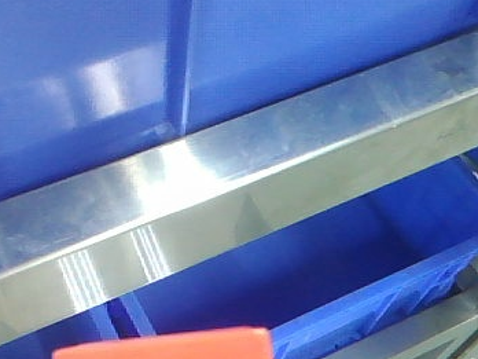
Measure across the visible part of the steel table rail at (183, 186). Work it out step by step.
Physical span ≈ 6.5 cm
Opposite edges: (166, 143), (212, 257)
Apparent span = √((212 − 166)² + (257 − 143)²) = 123 px
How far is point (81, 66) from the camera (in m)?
0.279
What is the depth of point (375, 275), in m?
0.865
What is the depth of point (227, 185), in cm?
31.9
